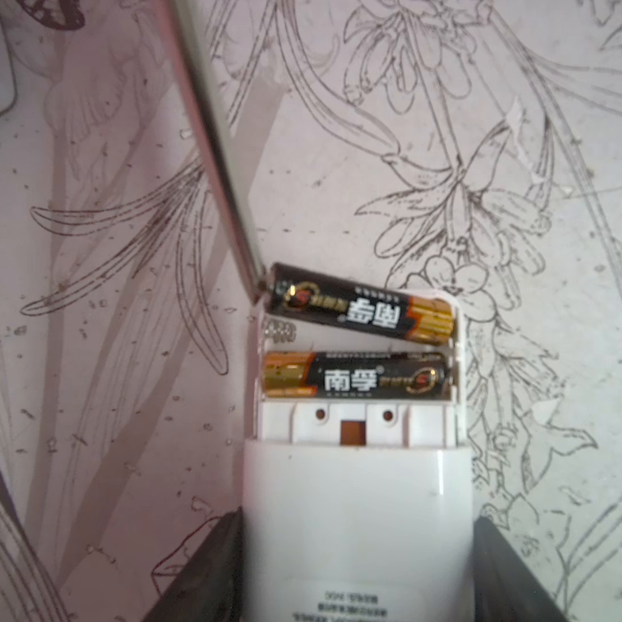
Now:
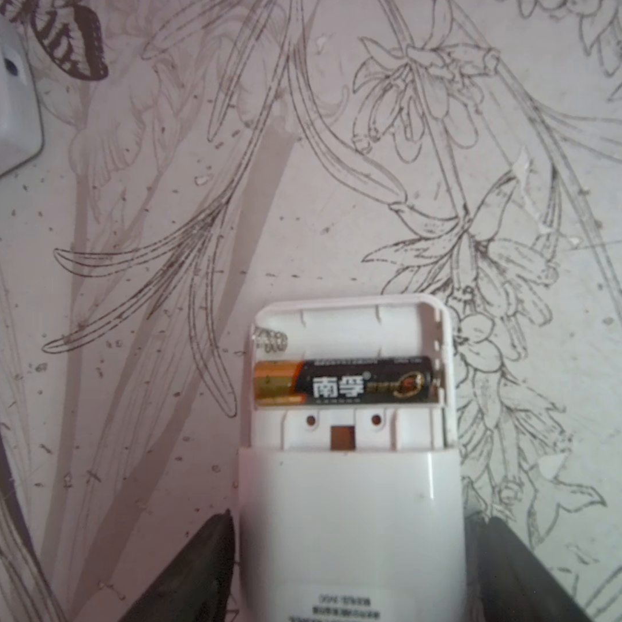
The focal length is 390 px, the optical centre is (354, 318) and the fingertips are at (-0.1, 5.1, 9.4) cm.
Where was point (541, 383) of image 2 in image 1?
[534, 331]
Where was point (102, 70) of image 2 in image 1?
[78, 19]
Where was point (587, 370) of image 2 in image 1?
[579, 317]
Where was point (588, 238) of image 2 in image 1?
[580, 187]
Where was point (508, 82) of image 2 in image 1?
[501, 31]
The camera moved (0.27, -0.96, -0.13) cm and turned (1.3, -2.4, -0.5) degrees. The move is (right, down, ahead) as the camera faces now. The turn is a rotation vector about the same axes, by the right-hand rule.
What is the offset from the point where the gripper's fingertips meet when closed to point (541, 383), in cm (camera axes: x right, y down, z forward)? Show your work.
Match in image 1: (534, 331)
Lens distortion: small, but non-square pixels can throw off triangulation
Depth by eye ≈ 9.9 cm
Right of the camera = (x - centre x) × depth / focal length = (541 - 354) × 9.9 / 390 = 4.7 cm
Down from the camera = (y - centre y) × depth / focal length = (383 - 318) × 9.9 / 390 = 1.6 cm
Offset = (right, down, depth) - fingertips = (4.7, 1.6, 9.9) - (-0.1, 5.1, 9.4) = (4.8, -3.5, 0.5) cm
Between the fingers? no
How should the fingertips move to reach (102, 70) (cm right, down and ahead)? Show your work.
Match in image 1: (78, 19)
Lens distortion: small
With the camera's turn undone = (78, 19) rotated by (-1.3, 2.4, 0.5) degrees = (109, 39)
Disparity in y = 39 - 70 = -31 px
Pixels from centre = 39 - 318 = -279 px
Depth = (focal length × move down - pixels from centre × move ahead) / disparity = (390 × (-0.96) - (-279) × (-0.13)) / (-31) = (-374.4 - 36.27) / (-31) = -410.67 / (-31) = 13.2 cm
Right of the camera ≈ -8.5 cm
Down from the camera ≈ -7.9 cm
Offset = (right, down, depth) - fingertips = (-8.5, -7.9, 13.2) - (-0.1, 5.1, 9.4) = (-8.4, -13.0, 3.8) cm
Between the fingers? no
